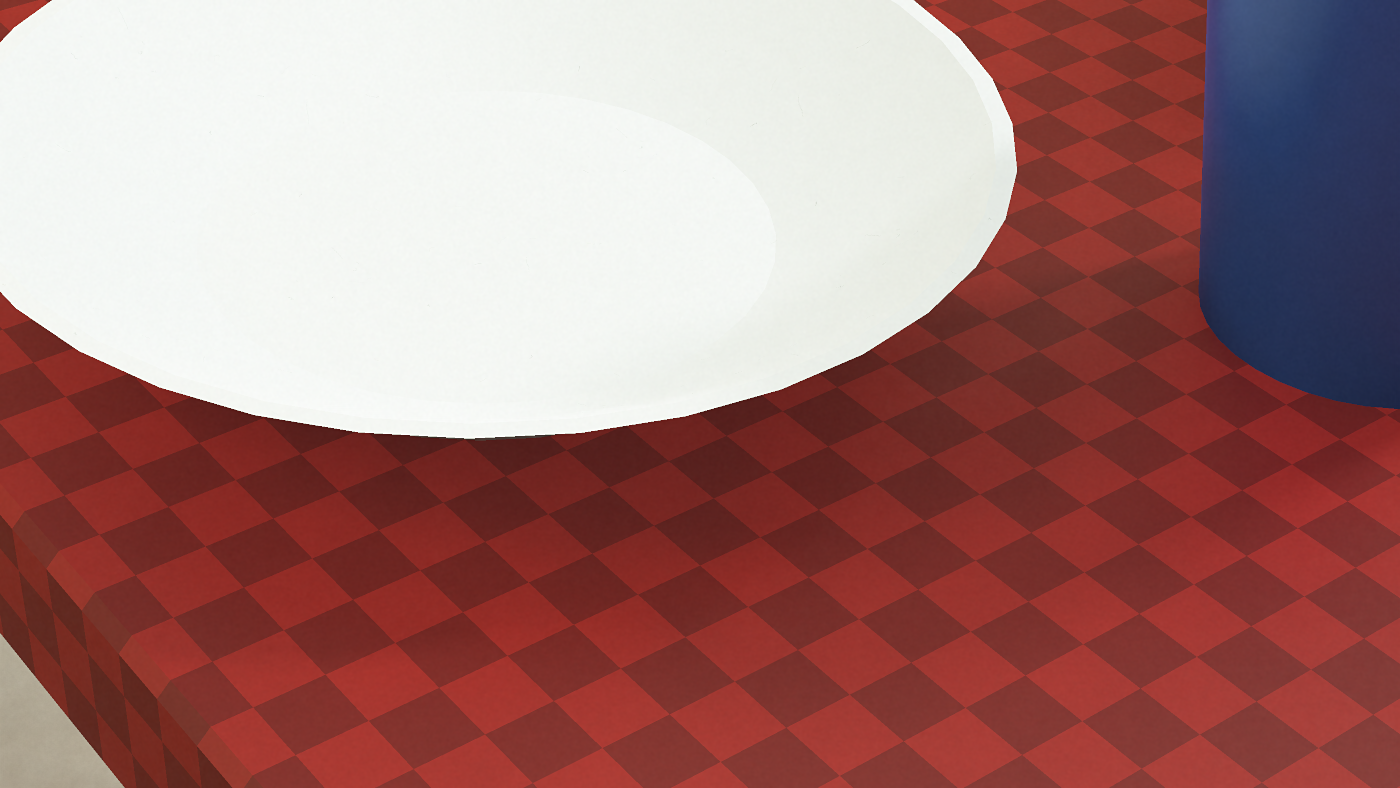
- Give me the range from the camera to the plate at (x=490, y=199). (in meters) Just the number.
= 0.389
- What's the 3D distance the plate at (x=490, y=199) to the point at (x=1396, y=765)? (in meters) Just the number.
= 0.161
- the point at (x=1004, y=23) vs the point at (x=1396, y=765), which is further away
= point at (x=1004, y=23)
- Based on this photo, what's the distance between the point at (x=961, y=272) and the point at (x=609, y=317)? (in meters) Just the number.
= 0.053
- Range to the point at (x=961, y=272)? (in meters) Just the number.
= 0.341
